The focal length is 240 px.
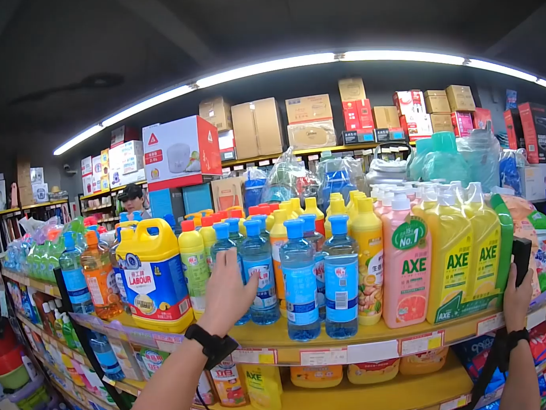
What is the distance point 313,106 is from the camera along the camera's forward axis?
2.31m

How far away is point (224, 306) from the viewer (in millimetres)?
342

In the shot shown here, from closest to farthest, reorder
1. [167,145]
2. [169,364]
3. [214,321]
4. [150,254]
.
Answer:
1. [169,364]
2. [214,321]
3. [150,254]
4. [167,145]

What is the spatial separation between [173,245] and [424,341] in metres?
0.54

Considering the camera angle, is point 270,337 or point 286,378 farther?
point 286,378

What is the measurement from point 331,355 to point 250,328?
0.18 metres

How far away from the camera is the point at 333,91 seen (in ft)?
7.38

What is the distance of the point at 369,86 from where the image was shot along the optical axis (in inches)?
89.31

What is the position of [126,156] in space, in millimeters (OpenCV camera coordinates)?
(-1774, -609, 2547)

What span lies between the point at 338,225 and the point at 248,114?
2.15 metres

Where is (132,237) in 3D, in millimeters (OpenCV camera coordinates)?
(-304, 68, 461)

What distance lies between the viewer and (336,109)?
229.0 cm

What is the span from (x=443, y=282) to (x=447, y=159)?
55.7cm

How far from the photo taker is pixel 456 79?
1.96 meters

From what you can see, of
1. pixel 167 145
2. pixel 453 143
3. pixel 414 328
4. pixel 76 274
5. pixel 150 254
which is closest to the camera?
pixel 414 328

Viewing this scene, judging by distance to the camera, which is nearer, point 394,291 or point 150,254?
point 394,291

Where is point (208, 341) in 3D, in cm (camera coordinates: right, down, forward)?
(-9.1, 19.2, 29.7)

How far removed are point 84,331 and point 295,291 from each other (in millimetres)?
719

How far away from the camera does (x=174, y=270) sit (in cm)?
47.2

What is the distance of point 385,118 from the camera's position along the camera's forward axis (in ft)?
7.91

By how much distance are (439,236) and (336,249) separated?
0.614 ft

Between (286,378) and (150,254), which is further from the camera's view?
(286,378)

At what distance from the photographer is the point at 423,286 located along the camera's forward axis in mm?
359
